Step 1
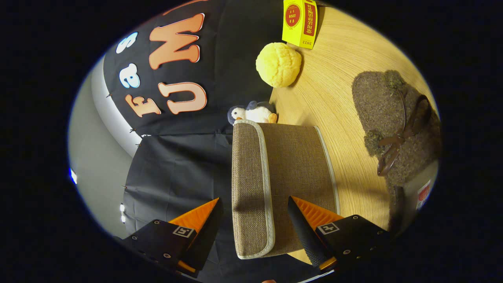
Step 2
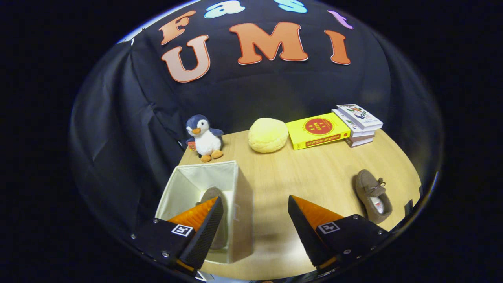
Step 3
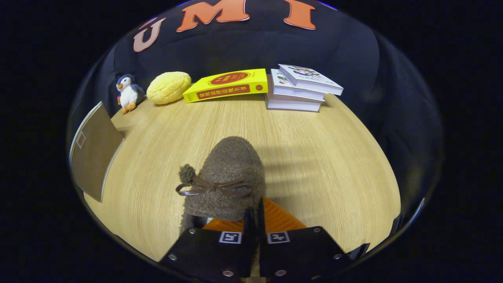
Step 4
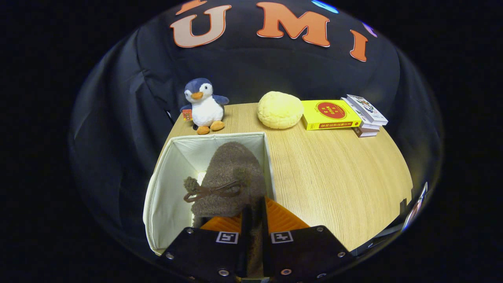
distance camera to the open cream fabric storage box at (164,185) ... 7.2 in
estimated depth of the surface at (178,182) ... 9.3 in
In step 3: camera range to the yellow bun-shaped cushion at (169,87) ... 12.3 in
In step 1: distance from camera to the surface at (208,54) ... 16.9 in
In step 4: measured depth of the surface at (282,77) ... 21.7 in
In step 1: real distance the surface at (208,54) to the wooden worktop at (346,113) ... 24.7 in
